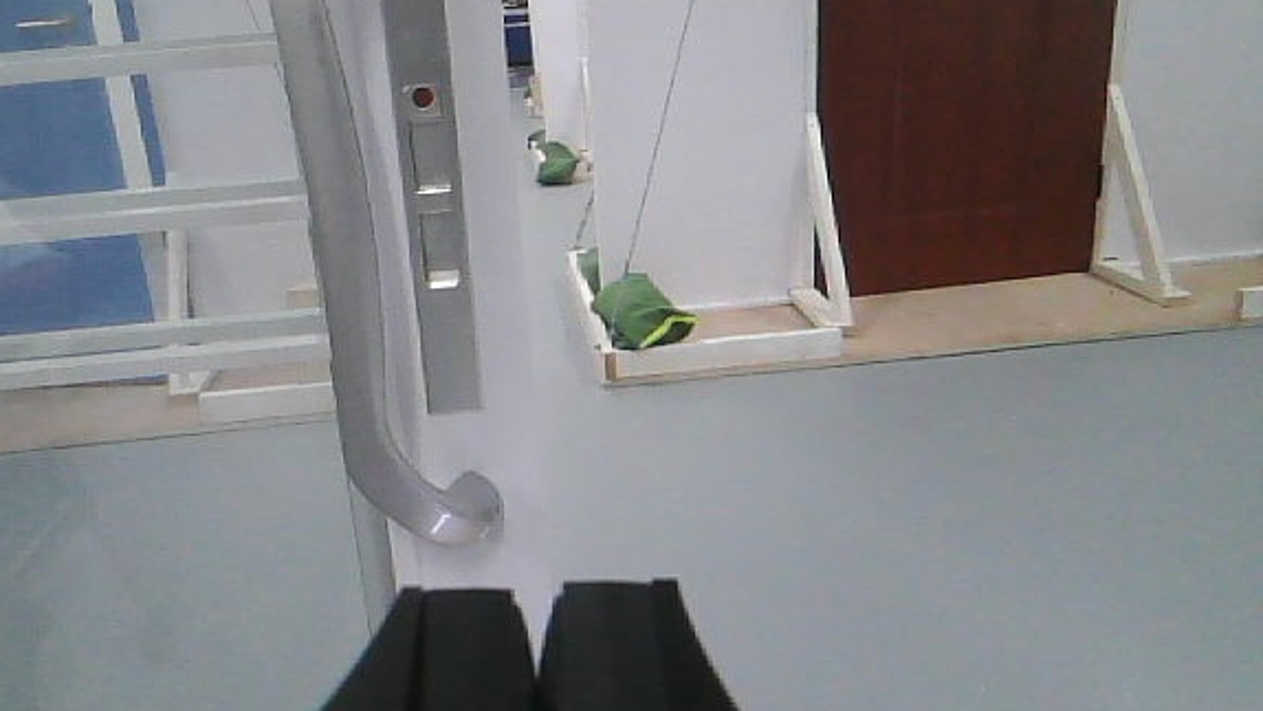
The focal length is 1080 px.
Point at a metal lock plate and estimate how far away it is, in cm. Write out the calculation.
Pixel: (427, 146)
Edges: (401, 170), (458, 164)
Apparent size = √((458 − 401)² + (170 − 164)²) = 57 px
Actual size ≈ 2.6 cm
Depth = focal length × actual size / apparent size = 1080 × 2.6 / 57 = 49.3 cm
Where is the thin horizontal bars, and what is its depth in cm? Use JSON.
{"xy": [64, 212], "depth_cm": 50.4}
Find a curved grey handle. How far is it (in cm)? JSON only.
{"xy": [344, 234], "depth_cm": 44.6}
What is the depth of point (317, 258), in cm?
45.4
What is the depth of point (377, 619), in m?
0.57
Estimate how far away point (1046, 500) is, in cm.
214.0
